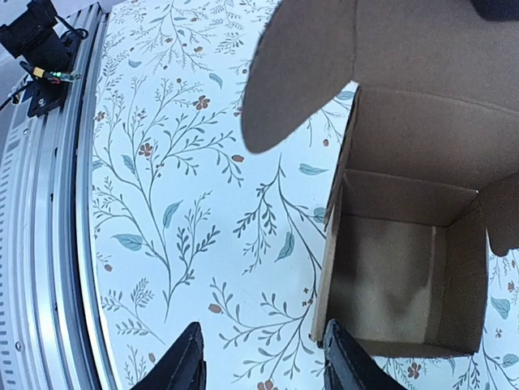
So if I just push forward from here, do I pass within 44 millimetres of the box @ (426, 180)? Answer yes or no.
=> no
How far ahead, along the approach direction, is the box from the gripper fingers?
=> about 82 millimetres
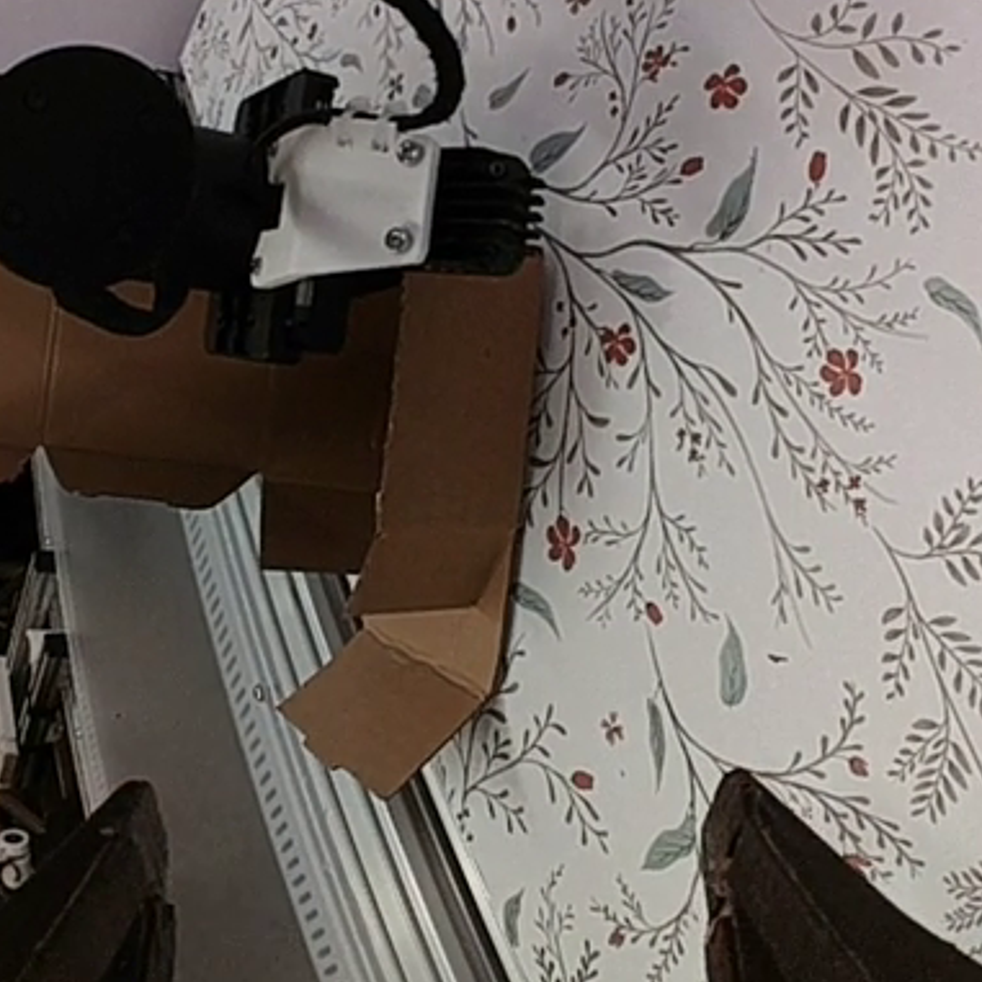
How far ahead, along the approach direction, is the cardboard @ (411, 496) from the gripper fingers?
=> about 194 millimetres
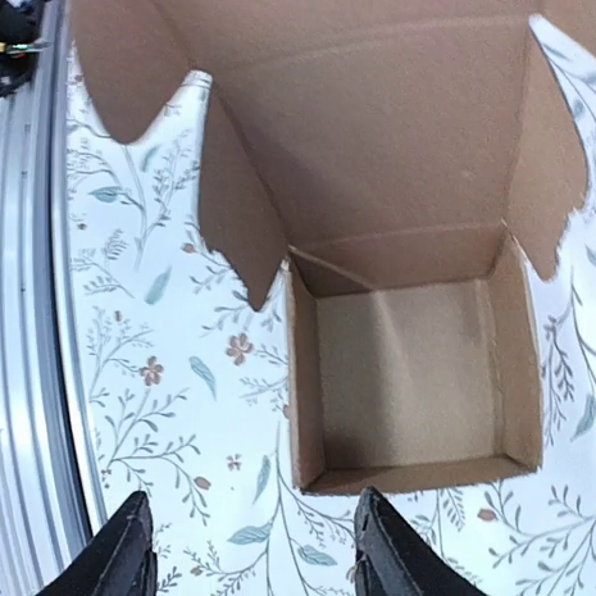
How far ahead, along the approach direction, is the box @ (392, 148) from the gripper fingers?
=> about 86 millimetres
